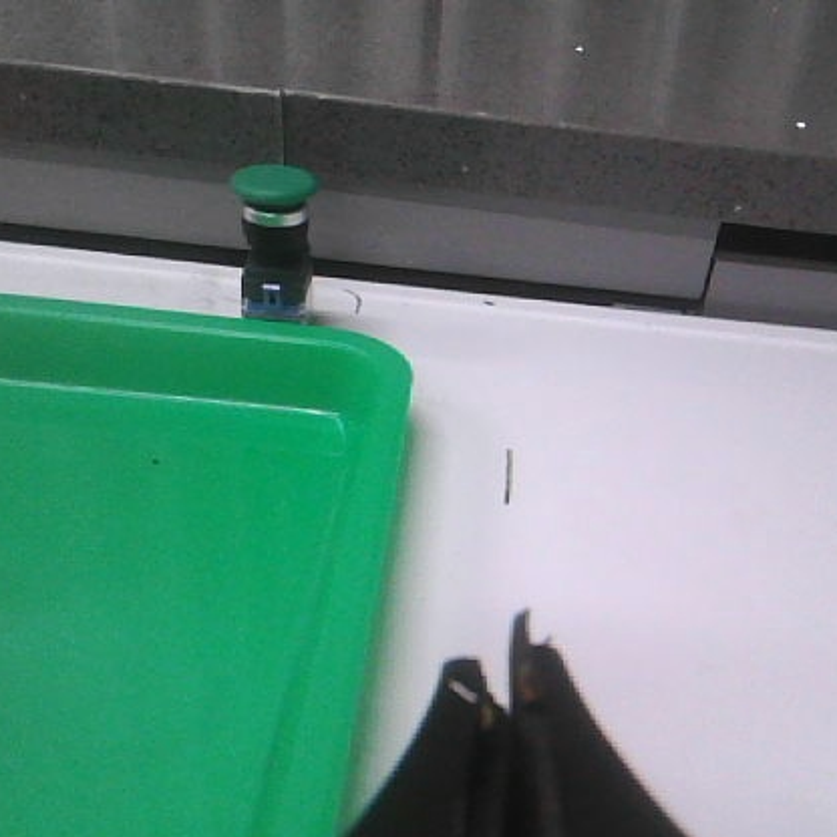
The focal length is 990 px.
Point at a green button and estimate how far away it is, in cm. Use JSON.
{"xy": [266, 186], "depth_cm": 42.8}
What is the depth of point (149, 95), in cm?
47.7
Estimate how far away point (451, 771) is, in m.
0.09
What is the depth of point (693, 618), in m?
0.34
